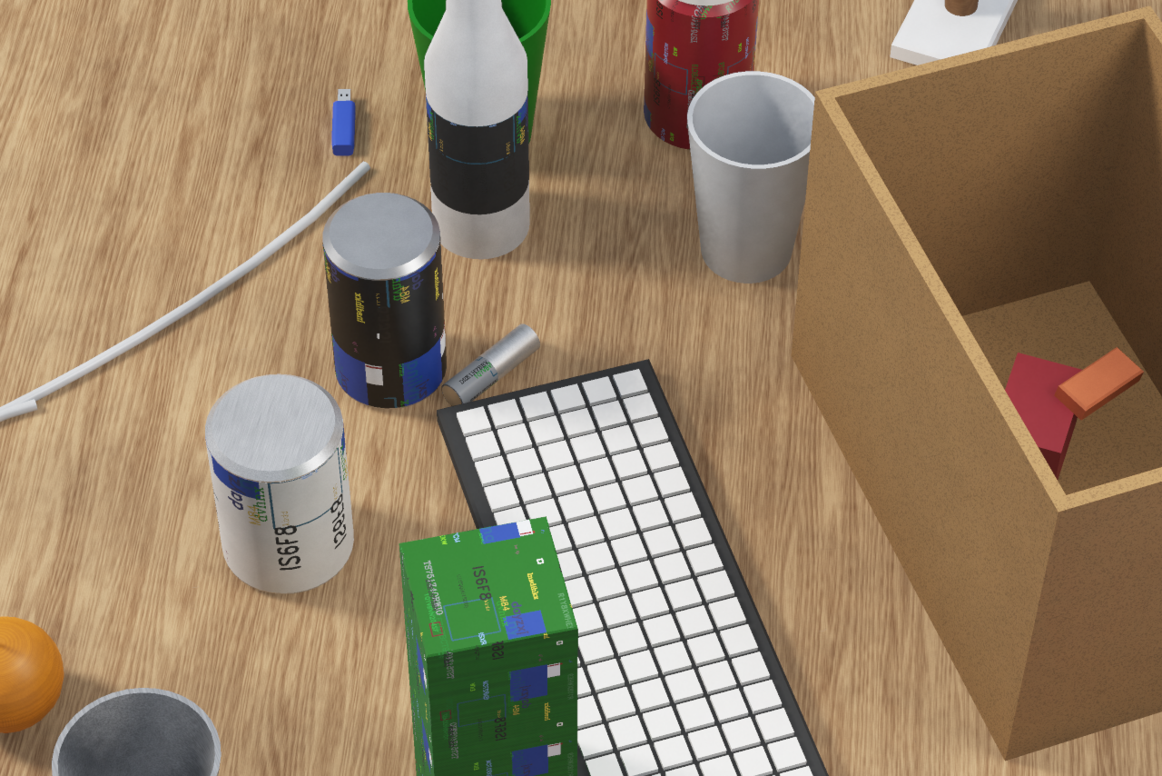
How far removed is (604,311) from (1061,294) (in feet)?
0.908

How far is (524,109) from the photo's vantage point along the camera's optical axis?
67.48 inches

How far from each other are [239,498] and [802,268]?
1.156 feet

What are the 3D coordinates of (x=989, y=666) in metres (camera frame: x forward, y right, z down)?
(1.543, 0.216, 0.147)

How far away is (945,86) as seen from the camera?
159.1cm

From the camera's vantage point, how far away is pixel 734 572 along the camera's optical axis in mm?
1620

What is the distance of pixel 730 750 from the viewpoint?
1546 mm

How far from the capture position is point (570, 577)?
5.301 feet

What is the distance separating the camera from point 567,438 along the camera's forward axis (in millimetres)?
1680

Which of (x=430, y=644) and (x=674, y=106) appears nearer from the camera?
(x=430, y=644)

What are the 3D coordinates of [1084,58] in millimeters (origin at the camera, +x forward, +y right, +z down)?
(1614, 278, -182)

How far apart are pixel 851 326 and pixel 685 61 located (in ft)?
0.819

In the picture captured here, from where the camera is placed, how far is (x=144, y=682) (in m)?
1.589

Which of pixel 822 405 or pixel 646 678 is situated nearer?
pixel 646 678

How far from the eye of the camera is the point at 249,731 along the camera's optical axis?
61.78 inches

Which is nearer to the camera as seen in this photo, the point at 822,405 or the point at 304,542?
the point at 304,542

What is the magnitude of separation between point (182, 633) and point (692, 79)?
47.0cm
